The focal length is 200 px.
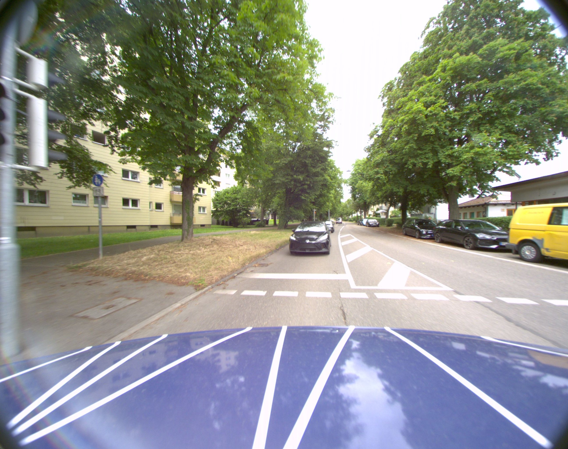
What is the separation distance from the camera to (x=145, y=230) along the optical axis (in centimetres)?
1994

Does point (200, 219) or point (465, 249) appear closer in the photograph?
point (465, 249)

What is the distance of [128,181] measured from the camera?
18.4 meters

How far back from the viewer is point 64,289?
15.6 ft

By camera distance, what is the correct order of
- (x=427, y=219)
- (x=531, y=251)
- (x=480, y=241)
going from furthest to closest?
(x=427, y=219) > (x=480, y=241) > (x=531, y=251)

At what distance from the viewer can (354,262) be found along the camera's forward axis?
752cm

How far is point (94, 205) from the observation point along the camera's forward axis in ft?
53.7

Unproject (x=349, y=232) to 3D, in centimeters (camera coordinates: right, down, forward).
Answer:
(700, 68, 2170)

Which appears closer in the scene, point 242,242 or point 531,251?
point 531,251

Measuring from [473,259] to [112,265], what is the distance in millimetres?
13023

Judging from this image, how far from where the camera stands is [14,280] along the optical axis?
5.30 metres

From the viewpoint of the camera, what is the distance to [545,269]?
619 cm

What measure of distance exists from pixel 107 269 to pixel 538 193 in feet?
82.4

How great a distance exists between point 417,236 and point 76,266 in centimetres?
1864

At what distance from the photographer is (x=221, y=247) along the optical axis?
9953mm

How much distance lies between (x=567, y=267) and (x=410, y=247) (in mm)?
5072

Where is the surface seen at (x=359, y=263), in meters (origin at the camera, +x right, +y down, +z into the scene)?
(2.79, 1.37, 7.50)

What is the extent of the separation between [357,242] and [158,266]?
11.4 m

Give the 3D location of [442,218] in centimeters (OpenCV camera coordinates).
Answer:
(2474, -122, 3130)

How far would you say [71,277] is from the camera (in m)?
5.55

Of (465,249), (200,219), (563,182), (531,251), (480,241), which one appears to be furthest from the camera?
(200,219)

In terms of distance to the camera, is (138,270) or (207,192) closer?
(138,270)

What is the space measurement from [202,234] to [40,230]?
410 inches
